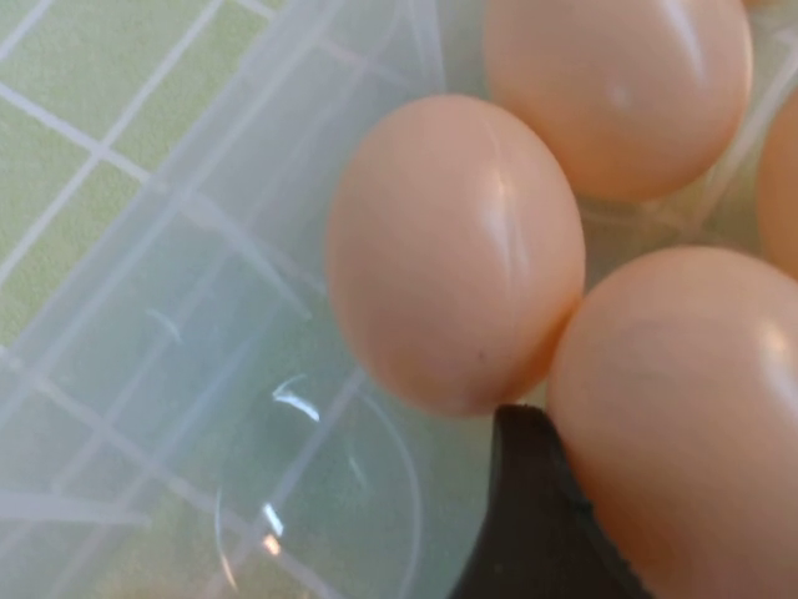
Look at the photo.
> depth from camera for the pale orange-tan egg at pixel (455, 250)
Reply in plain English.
Measured from the camera, the pale orange-tan egg at pixel (455, 250) is 0.107 meters away.
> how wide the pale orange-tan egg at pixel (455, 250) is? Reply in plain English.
The breadth of the pale orange-tan egg at pixel (455, 250) is about 0.041 meters.
